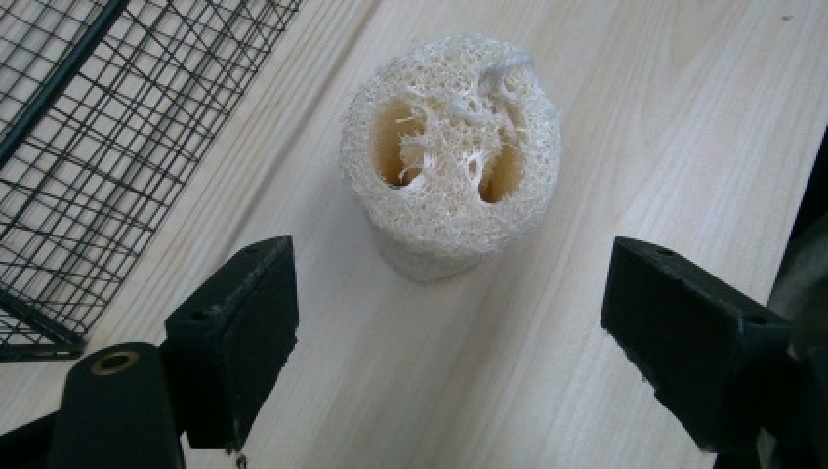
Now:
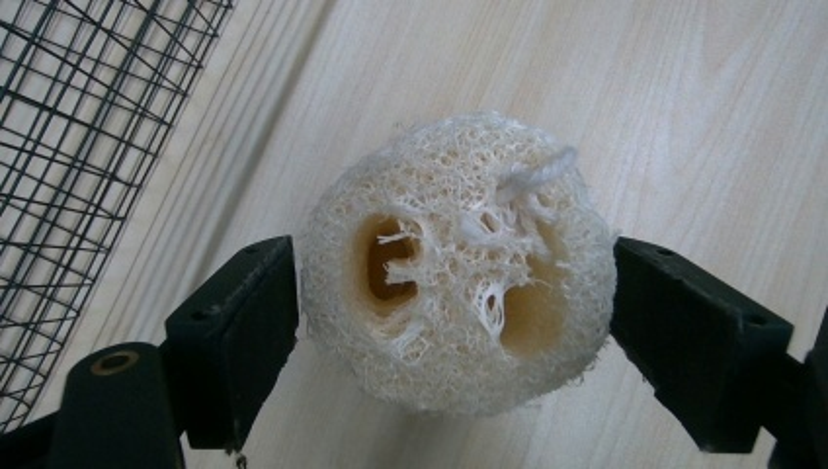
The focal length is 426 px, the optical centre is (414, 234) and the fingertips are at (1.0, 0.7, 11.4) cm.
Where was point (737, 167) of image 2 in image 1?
[698, 142]
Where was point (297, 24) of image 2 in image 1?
[346, 24]
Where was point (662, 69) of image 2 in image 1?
[637, 64]
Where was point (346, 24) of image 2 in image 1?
[383, 25]
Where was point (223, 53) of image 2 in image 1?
[287, 45]
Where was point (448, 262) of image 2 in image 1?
[443, 131]
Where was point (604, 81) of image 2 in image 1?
[588, 72]
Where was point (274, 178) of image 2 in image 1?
[317, 137]
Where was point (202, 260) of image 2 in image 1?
[252, 199]
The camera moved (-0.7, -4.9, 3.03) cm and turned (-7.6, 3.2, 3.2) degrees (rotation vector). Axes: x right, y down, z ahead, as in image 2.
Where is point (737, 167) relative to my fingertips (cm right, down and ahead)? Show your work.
Same point in image 1: (698, 142)
Lens distortion: small
Corrected for the turn = (698, 142) rotated by (7.6, -3.2, -3.2) degrees = (668, 70)
Parallax in y = 70 - 167 = -97 px
Pixels from centre = 70 - 234 = -164 px
Depth = (focal length * move down - pixels from centre * move ahead) / parallax = (426 * (-4.9) - (-164) * 3.03) / (-97) = (-2087.4 - (-496.92)) / (-97) = -1590.48 / (-97) = 16.4 cm
Right of the camera: about 12.6 cm
Down from the camera: about -2.6 cm
From the fingertips = (right, down, depth) - fingertips = (12.6, -2.6, 16.4) - (1.0, 0.7, 11.4) = (11.6, -3.3, 5.0) cm
Between the fingers? no
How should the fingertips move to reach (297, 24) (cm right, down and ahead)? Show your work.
Same point in image 1: (346, 24)
Lens distortion: small
Corrected for the turn = (346, 24) rotated by (7.6, -3.2, -3.2) degrees = (300, -49)
Parallax in y = -49 - 24 = -73 px
Pixels from centre = -49 - 234 = -283 px
Depth = (focal length * move down - pixels from centre * move ahead) / parallax = (426 * (-4.9) - (-283) * 3.03) / (-73) = (-2087.4 - (-857.49)) / (-73) = -1229.91 / (-73) = 16.8 cm
Right of the camera = (x - centre x) * depth / focal length = (297 - 414) * 16.8 / 426 = -4.6 cm
Down from the camera = (y - centre y) * depth / focal length = (24 - 234) * 16.8 / 426 = -8.3 cm
From the fingertips = (right, down, depth) - fingertips = (-4.6, -8.3, 16.8) - (1.0, 0.7, 11.4) = (-5.6, -9.0, 5.4) cm
Between the fingers? no
